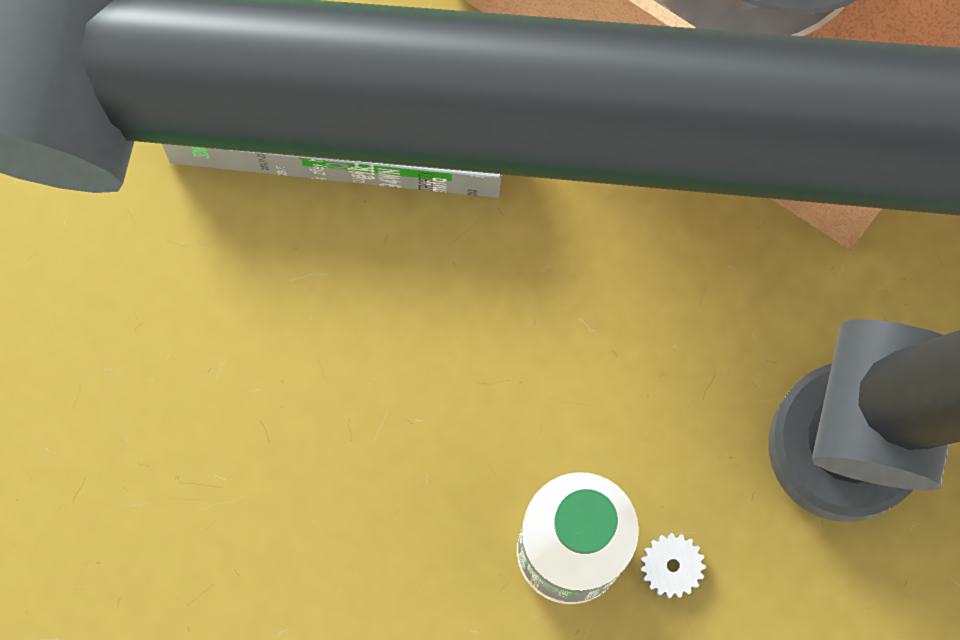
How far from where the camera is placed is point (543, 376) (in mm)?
1420

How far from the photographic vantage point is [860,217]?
1.37 m

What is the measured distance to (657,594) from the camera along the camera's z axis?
4.583 feet

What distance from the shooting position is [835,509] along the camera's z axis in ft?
4.52

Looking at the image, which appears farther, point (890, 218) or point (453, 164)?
point (890, 218)

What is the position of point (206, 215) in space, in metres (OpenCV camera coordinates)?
(-0.148, -0.057, 1.433)

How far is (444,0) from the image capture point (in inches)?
57.36

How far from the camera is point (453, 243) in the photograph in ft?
4.70

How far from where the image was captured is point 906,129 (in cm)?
73.4

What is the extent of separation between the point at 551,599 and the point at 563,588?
0.09 metres

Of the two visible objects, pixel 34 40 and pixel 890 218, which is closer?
pixel 34 40

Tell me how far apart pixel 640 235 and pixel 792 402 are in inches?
5.04

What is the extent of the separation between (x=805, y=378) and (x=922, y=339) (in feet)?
0.49

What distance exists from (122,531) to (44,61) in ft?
2.10

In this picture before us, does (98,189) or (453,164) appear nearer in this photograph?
(453,164)

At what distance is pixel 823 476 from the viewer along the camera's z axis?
4.519 ft

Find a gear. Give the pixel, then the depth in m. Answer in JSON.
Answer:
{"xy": [677, 554], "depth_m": 1.396}

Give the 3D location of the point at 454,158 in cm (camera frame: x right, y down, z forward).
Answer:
(-0.8, -4.8, 77.9)
